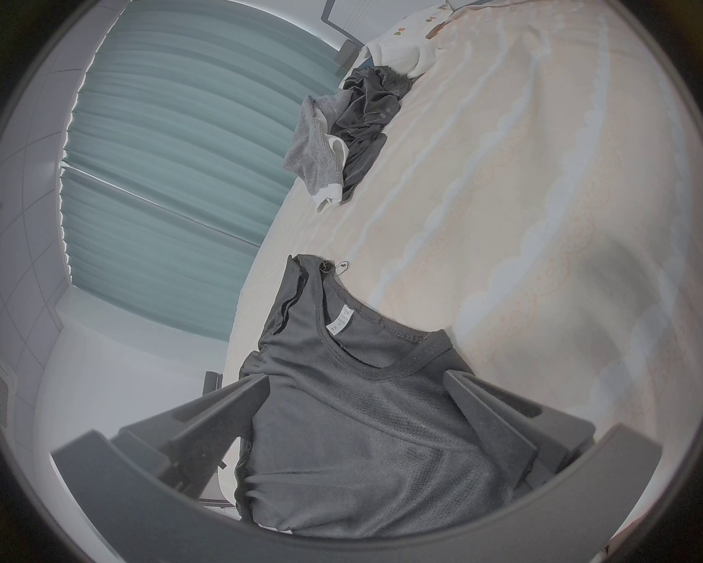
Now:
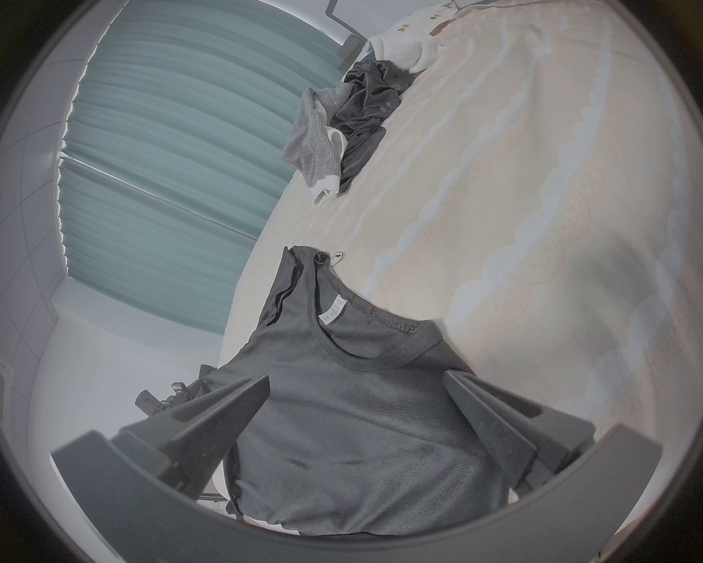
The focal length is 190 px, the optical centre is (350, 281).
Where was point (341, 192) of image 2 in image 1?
[343, 201]
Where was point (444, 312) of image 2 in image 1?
[451, 322]
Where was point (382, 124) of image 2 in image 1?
[383, 131]
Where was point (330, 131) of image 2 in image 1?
[331, 139]
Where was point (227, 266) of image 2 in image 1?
[230, 273]
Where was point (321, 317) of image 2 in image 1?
[328, 327]
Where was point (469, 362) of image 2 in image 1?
[476, 371]
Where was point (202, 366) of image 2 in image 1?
[208, 373]
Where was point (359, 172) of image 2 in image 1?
[362, 180]
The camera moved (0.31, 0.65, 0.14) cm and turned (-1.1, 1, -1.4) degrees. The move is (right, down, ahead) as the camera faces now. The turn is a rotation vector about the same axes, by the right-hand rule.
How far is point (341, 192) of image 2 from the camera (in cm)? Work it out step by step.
In image 1: (343, 201)
Lens distortion: small
Without the rotation = (343, 201) rotated by (1.1, -1, 1.4) degrees = (342, 196)
Parallax in y = 196 − 192 = 4 px, too small to triangulate
Depth by eye ≈ 30.1 cm
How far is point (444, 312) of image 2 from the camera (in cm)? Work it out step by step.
In image 1: (451, 322)
Lens distortion: too large to triangulate
Depth by eye ≈ 10.6 cm
